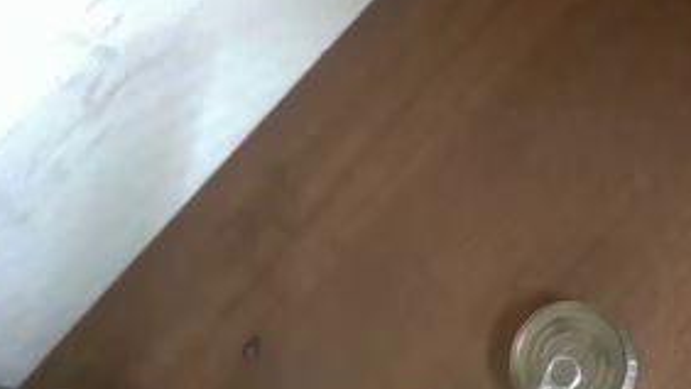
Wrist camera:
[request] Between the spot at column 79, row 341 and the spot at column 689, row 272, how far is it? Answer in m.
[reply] 0.509 metres
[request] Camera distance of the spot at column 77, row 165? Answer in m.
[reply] 0.635 metres
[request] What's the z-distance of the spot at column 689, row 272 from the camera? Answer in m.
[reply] 0.488 metres
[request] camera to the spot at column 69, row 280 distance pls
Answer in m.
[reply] 0.710 metres
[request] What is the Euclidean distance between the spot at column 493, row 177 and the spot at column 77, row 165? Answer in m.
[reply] 0.307 metres
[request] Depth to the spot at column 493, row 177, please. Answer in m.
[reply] 0.580 metres
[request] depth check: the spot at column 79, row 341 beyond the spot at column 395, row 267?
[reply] Yes
